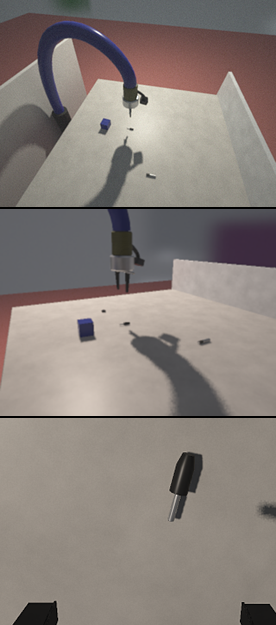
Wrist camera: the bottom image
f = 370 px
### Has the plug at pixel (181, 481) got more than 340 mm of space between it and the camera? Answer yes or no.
no

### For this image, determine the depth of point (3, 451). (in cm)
21.2 cm.

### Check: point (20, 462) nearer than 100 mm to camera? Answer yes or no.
no

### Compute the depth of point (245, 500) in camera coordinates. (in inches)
Estimated at 8.5 in.

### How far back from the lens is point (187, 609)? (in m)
Estimated at 0.246 m.

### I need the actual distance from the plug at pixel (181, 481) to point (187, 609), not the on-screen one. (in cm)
I'd say 9.1 cm.

